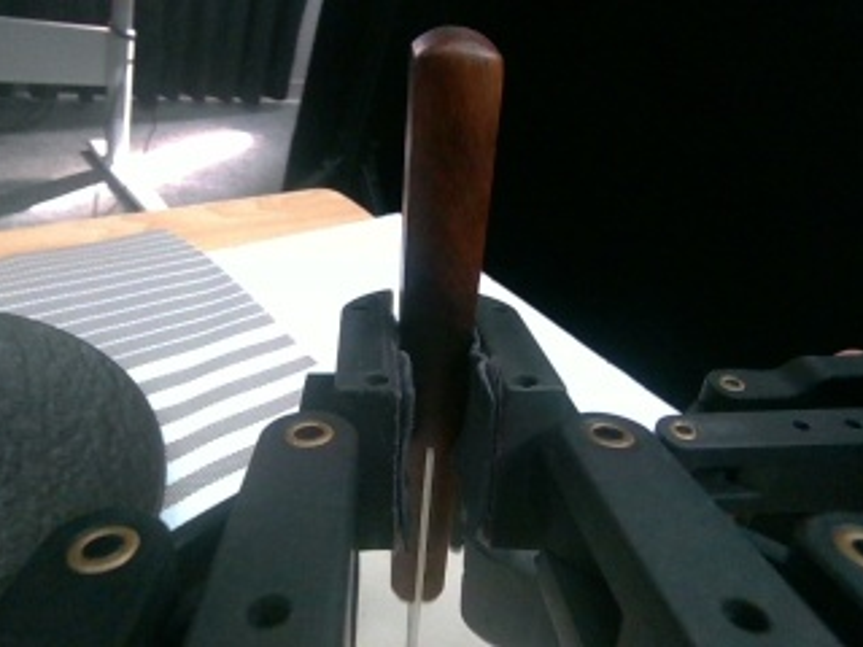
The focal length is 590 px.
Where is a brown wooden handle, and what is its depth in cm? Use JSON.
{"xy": [454, 63], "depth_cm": 7.6}
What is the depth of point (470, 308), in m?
0.091
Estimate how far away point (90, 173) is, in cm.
171.8
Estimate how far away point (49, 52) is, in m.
1.486
